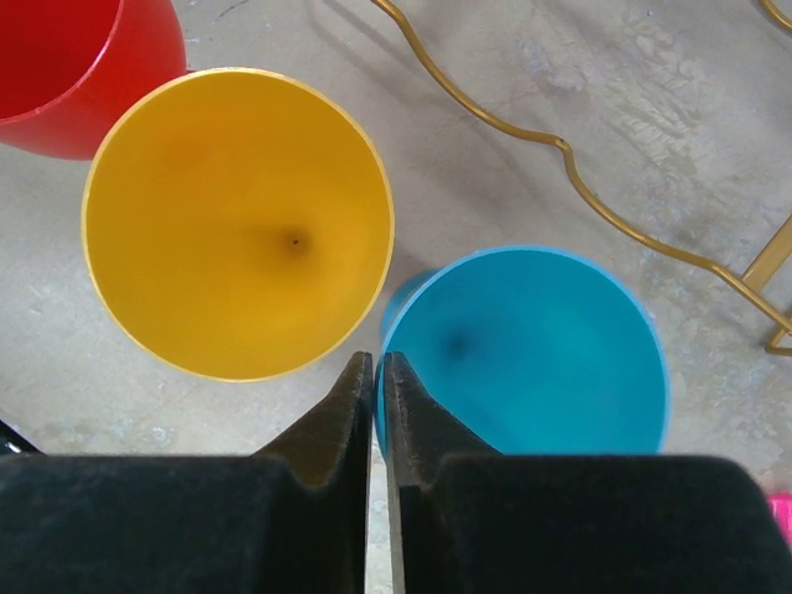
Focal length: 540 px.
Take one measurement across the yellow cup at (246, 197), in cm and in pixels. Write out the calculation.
Real span ≈ 8.2 cm
Edge pixels: (183, 367), (291, 80)
Span in the image = √((291 − 183)² + (367 − 80)²) = 307 px
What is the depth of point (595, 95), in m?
0.30
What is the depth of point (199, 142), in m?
0.17
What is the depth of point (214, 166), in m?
0.18
